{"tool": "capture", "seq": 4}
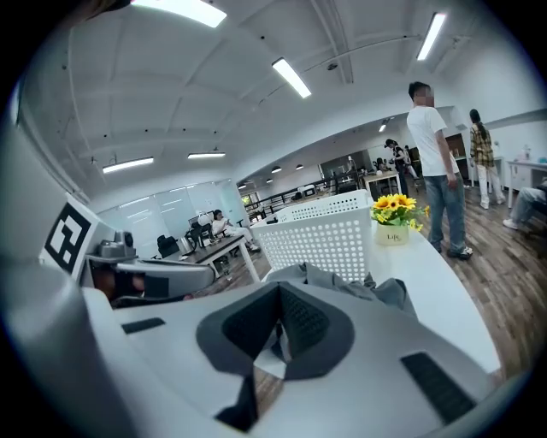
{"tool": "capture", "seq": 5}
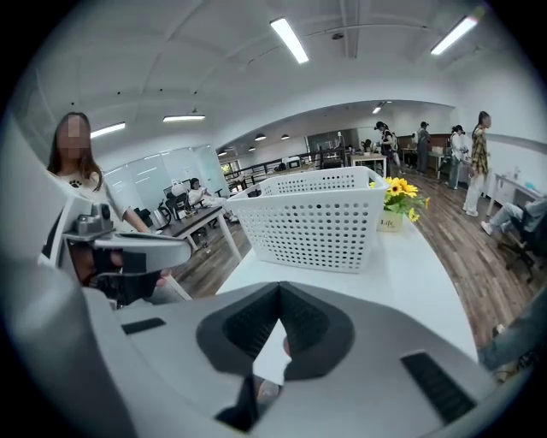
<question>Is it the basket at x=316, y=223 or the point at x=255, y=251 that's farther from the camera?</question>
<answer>point at x=255, y=251</answer>
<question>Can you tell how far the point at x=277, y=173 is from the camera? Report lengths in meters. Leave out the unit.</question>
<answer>2.65</answer>
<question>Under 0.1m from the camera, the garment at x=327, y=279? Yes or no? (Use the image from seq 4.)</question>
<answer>No.</answer>
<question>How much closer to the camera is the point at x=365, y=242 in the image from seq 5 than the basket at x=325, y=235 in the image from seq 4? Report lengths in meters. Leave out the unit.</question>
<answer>0.07</answer>
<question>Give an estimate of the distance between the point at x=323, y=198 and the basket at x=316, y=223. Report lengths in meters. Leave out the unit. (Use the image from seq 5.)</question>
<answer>0.05</answer>
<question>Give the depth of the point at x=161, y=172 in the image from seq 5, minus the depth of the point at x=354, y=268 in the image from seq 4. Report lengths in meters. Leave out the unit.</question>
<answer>2.80</answer>
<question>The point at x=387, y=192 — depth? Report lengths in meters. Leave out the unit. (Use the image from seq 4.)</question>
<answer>3.34</answer>
